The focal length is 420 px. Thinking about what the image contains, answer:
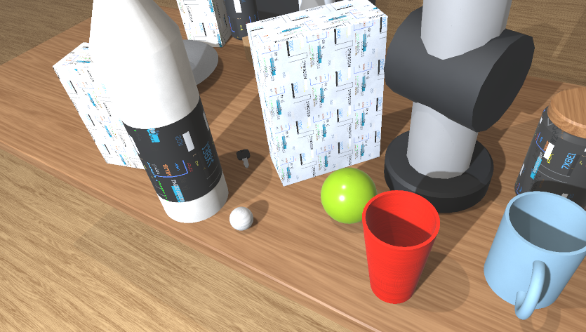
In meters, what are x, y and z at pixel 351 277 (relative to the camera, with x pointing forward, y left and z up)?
(0.459, -0.064, -0.122)

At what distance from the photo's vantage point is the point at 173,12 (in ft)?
3.360

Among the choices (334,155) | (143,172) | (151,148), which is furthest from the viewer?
(143,172)

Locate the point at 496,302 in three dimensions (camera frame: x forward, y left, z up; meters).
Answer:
(0.423, -0.205, -0.137)

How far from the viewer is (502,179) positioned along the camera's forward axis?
539 millimetres

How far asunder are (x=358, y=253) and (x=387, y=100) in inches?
11.79

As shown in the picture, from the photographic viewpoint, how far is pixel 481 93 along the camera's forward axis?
0.382m

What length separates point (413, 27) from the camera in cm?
42.5

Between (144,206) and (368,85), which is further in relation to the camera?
(144,206)

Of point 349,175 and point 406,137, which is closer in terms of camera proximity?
point 349,175

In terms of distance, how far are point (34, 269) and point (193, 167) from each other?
146.2 centimetres

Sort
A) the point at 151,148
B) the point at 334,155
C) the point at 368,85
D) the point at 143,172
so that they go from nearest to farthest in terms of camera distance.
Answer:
1. the point at 151,148
2. the point at 368,85
3. the point at 334,155
4. the point at 143,172

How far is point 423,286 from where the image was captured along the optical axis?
17.44 inches

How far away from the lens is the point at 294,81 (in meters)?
0.465

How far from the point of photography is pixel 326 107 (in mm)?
502

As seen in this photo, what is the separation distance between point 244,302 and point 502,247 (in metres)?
1.139

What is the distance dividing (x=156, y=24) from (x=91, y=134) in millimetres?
282

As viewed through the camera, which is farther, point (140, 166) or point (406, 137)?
point (140, 166)

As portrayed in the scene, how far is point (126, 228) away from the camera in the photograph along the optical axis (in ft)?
5.555

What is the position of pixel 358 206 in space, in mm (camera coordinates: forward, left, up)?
(469, -73, -45)

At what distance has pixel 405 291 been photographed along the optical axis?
1.352 ft

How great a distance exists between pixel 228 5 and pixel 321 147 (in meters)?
0.446

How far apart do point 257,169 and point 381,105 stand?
0.635 ft
